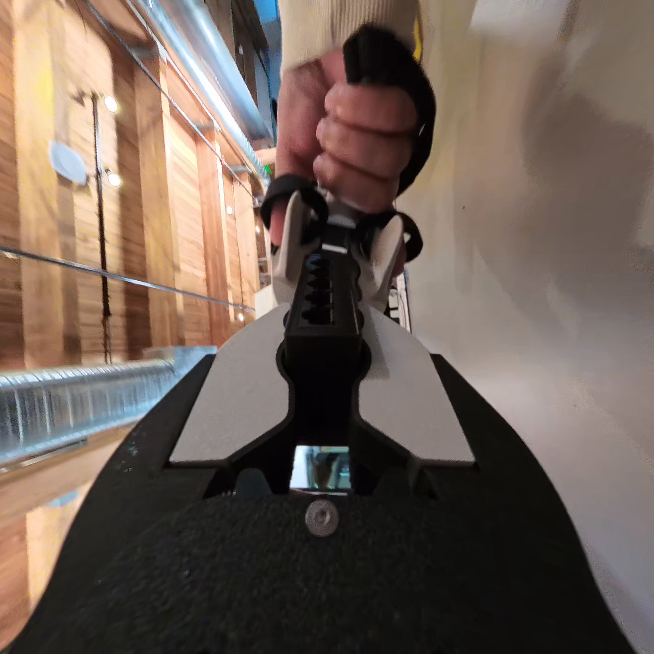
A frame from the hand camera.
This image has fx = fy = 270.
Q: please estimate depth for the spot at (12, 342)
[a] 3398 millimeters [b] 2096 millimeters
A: b
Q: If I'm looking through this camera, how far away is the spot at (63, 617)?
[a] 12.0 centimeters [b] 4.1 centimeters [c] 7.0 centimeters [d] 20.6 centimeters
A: b
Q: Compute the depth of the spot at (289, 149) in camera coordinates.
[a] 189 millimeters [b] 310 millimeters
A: a
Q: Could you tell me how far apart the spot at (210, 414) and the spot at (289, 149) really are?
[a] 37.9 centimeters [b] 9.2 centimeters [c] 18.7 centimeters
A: c
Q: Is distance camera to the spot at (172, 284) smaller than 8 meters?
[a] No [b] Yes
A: b
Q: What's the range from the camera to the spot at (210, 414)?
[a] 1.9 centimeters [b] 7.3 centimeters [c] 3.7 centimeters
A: b
